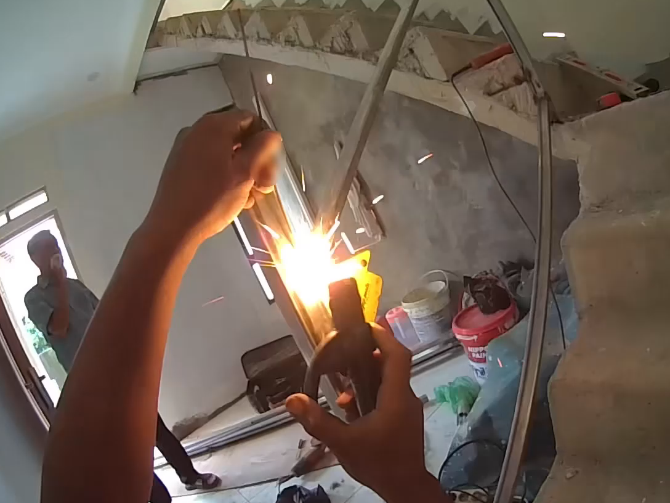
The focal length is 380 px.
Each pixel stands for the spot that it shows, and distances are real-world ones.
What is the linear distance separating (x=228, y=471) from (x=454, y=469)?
1.44 metres

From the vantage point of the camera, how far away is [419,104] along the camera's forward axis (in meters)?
2.12

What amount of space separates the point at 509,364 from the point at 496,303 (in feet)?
1.48

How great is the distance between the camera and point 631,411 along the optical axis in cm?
51.2

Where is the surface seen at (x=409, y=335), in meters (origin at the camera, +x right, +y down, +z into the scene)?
(0.496, 0.557, 2.451)

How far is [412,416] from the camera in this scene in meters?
0.30

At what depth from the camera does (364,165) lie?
253.7 cm

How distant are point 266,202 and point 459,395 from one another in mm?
1627

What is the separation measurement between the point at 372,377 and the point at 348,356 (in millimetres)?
30

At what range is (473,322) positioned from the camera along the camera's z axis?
1.60 metres

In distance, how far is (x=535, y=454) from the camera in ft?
3.84

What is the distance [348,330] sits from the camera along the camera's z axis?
32.0 centimetres

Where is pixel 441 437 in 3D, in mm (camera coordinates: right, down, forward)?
(459, 807, 1466)

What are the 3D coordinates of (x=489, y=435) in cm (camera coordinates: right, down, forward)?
(53.0, 63.1, 112.4)

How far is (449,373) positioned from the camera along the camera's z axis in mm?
1966

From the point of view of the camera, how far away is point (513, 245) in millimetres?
1922
